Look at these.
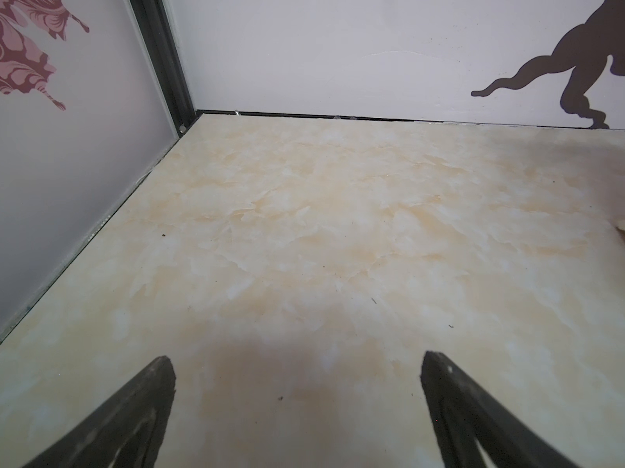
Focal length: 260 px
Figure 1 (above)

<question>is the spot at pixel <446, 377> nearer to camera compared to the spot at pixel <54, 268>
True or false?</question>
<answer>True.</answer>
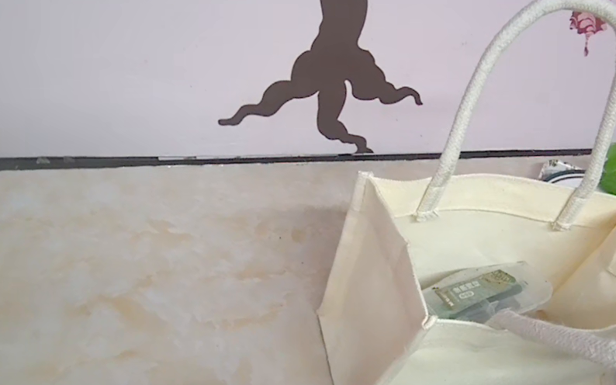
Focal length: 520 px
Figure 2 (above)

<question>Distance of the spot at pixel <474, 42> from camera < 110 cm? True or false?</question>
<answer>True.</answer>
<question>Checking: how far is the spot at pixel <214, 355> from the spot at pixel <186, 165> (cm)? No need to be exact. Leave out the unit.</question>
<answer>24</answer>
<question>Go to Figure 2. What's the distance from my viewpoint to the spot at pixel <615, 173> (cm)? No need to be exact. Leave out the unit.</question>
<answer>63</answer>
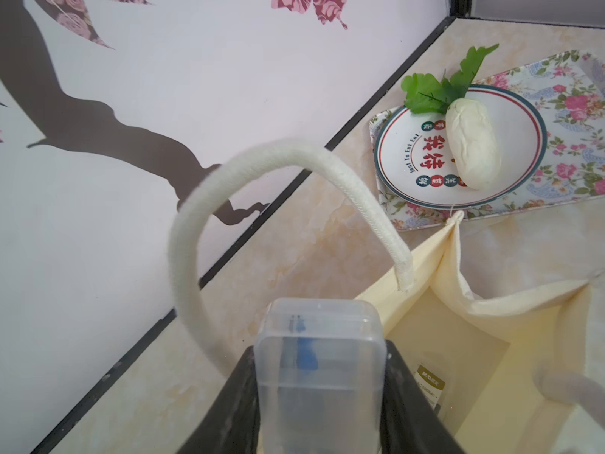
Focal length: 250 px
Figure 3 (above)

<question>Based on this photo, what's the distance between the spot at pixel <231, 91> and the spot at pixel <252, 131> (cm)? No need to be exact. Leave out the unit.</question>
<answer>6</answer>
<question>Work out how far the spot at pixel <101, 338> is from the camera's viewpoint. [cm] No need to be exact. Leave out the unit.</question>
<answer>41</answer>
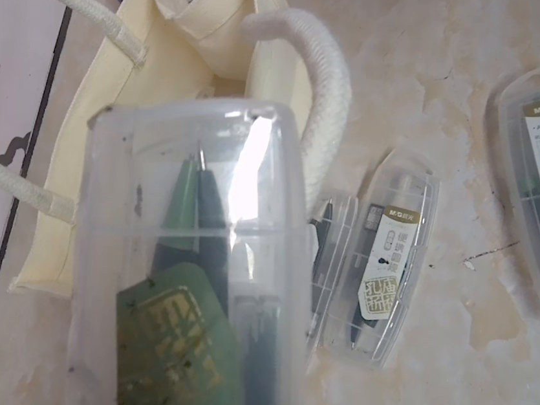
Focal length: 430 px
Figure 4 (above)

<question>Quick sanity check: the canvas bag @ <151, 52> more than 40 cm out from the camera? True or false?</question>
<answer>False.</answer>
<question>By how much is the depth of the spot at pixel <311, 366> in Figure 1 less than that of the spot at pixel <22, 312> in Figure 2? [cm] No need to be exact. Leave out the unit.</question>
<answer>25</answer>
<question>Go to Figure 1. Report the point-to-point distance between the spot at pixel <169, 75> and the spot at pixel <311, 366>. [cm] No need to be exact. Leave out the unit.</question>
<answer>42</answer>
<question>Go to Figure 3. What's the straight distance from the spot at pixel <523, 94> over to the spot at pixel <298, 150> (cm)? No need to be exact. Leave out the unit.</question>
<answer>42</answer>
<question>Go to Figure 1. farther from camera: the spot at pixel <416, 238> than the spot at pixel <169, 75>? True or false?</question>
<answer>False.</answer>
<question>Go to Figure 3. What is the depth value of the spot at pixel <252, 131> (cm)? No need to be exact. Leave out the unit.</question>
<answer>40</answer>
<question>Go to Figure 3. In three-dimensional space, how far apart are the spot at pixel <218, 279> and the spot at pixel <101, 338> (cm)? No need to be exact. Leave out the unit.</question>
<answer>19</answer>
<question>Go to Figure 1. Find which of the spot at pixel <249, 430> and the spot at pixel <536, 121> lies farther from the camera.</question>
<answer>spot at pixel <536, 121></answer>
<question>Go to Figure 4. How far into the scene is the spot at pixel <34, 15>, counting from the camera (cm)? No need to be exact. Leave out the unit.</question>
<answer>52</answer>
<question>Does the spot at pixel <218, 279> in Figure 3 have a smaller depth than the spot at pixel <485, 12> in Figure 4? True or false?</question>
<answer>False.</answer>
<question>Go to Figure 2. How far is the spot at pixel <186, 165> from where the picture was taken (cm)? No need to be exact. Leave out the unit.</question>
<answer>59</answer>
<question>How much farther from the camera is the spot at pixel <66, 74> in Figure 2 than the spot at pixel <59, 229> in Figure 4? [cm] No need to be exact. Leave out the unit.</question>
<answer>28</answer>
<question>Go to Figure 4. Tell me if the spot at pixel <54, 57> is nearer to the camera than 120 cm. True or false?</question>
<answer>True.</answer>
